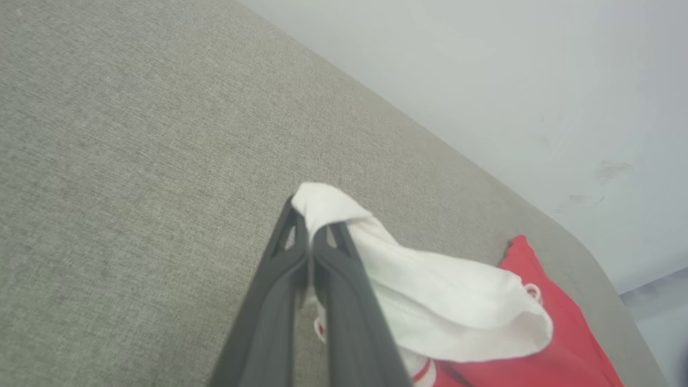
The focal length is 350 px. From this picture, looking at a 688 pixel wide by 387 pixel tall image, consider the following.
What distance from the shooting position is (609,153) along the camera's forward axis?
75.8 cm

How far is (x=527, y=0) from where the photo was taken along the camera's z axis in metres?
0.554

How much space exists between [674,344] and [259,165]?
4.636 ft

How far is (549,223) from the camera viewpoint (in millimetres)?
566

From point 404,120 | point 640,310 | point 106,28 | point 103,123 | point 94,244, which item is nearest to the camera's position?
point 94,244

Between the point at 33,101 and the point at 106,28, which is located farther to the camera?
the point at 106,28

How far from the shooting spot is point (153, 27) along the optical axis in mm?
261

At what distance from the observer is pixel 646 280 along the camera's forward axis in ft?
3.603

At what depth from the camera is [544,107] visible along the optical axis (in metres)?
0.687

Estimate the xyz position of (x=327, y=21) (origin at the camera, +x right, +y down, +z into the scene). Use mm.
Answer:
(-29, -296, 582)

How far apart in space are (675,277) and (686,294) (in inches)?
2.58

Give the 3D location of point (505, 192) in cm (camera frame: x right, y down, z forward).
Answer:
(23.4, -0.2, 51.7)

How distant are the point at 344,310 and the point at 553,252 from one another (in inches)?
20.34

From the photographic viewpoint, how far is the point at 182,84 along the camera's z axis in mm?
241

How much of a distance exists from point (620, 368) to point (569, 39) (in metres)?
0.509

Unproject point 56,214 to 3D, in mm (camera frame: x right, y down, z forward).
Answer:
(-132, 10, 150)

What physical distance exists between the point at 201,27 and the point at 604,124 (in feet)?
2.533

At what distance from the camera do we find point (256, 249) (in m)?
0.205

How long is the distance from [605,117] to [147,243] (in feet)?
2.737

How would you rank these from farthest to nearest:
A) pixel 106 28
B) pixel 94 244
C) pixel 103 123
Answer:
pixel 106 28, pixel 103 123, pixel 94 244

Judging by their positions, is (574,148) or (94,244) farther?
(574,148)

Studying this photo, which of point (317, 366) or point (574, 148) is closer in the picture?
point (317, 366)

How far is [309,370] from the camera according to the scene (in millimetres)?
188
